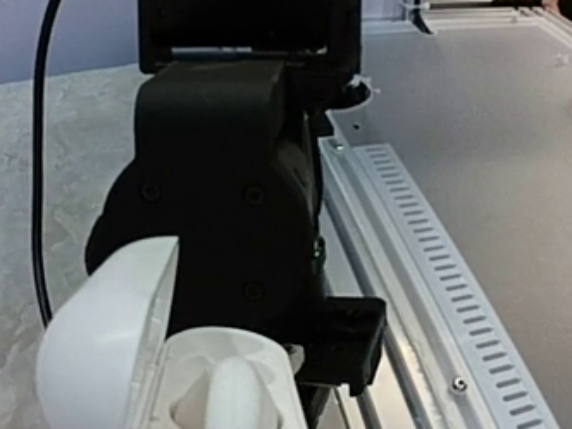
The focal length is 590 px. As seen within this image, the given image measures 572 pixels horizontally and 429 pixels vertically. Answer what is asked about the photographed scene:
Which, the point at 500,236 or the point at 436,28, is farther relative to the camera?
the point at 436,28

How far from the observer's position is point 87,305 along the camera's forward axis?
77 mm

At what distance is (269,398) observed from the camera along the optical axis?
8.1 cm

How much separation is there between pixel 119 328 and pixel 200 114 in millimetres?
77

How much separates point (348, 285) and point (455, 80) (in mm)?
373

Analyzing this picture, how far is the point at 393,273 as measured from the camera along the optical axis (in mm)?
435

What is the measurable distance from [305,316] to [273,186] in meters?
0.110

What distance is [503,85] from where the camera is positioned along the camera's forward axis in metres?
0.677

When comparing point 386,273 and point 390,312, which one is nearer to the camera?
point 390,312

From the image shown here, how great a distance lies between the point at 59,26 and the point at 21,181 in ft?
1.009

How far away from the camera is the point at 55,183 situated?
523mm

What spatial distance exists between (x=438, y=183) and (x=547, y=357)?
202mm

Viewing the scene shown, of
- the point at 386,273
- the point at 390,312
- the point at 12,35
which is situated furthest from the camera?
the point at 12,35

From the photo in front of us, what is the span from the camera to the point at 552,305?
40.5 cm

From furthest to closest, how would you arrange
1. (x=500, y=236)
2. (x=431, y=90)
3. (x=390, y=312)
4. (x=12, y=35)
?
(x=12, y=35) → (x=431, y=90) → (x=500, y=236) → (x=390, y=312)

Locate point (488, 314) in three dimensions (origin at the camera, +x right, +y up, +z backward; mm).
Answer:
(145, -72, -400)

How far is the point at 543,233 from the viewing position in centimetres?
46.7

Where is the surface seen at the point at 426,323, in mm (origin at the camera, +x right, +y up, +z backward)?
(98, -75, -396)

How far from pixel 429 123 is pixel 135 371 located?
0.571 m

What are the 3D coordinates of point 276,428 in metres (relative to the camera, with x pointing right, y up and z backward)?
(-0.001, -0.029, -0.077)

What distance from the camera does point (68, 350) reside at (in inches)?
2.75

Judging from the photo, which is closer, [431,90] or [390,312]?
[390,312]

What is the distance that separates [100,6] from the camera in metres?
0.727
